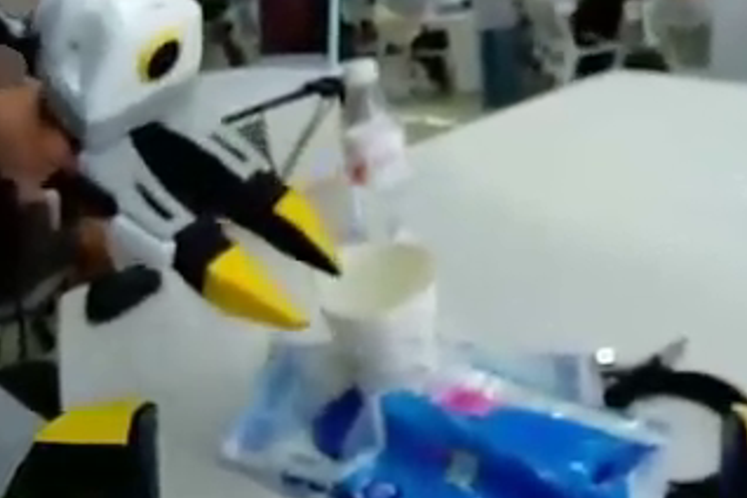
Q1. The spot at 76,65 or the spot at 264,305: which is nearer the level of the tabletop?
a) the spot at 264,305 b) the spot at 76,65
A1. a) the spot at 264,305

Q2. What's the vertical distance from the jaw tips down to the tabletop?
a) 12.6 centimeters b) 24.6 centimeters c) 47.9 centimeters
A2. a) 12.6 centimeters

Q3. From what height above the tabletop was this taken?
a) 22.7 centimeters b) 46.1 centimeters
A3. a) 22.7 centimeters

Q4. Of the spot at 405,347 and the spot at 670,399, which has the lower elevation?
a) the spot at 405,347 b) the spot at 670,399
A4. b) the spot at 670,399

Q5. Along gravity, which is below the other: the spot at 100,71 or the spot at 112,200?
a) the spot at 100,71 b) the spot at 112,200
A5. b) the spot at 112,200

